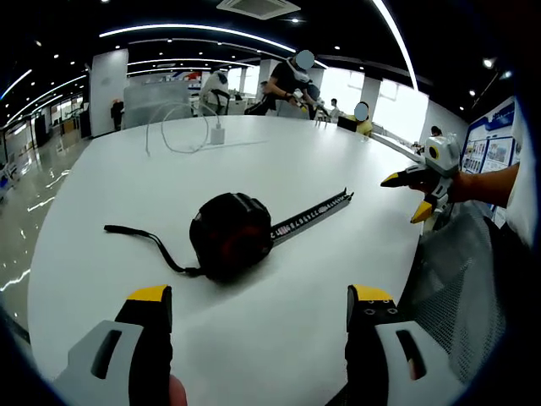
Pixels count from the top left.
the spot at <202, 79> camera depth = 482 cm
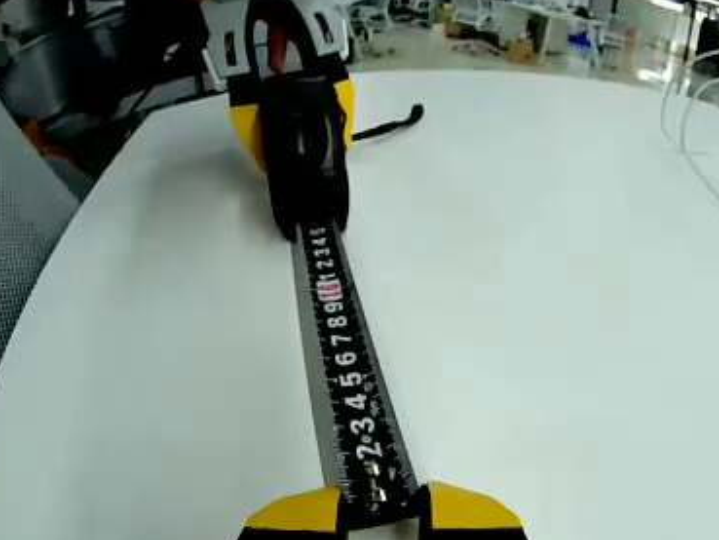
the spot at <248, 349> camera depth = 17 cm
